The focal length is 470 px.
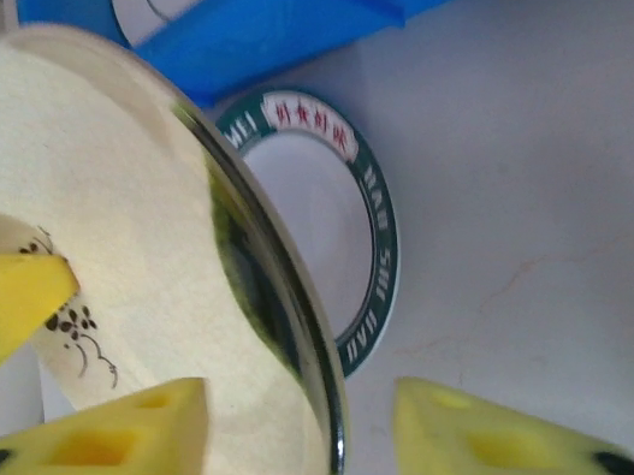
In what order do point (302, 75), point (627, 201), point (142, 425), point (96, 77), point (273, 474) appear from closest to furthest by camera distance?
point (142, 425), point (96, 77), point (273, 474), point (627, 201), point (302, 75)

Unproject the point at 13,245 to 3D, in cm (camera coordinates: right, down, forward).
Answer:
(-11.0, 0.3, 16.6)

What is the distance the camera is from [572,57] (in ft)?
0.601

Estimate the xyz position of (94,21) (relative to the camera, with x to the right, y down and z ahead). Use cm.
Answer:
(-17.1, -16.6, 35.0)

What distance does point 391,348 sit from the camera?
25.0cm

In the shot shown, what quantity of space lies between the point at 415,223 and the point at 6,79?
17.7cm

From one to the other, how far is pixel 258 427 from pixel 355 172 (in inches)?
5.87

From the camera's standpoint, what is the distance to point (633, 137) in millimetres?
172

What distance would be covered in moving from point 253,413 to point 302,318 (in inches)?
2.13

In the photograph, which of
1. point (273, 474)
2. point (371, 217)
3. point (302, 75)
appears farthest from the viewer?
point (302, 75)

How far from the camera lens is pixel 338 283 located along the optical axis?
0.264 m

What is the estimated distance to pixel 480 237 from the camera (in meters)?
0.213

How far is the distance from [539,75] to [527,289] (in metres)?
0.087

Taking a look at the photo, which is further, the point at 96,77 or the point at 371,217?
the point at 371,217

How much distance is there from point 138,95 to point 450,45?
6.46 inches

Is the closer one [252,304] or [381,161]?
[252,304]

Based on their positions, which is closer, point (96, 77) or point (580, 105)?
point (96, 77)

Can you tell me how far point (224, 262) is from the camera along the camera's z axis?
0.372 feet

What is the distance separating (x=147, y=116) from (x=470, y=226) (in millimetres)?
158

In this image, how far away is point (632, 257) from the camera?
0.176m

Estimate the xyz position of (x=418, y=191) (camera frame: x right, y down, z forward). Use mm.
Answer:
(49, -22, 232)

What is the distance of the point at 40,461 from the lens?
0.060 meters

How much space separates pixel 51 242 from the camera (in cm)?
16.2
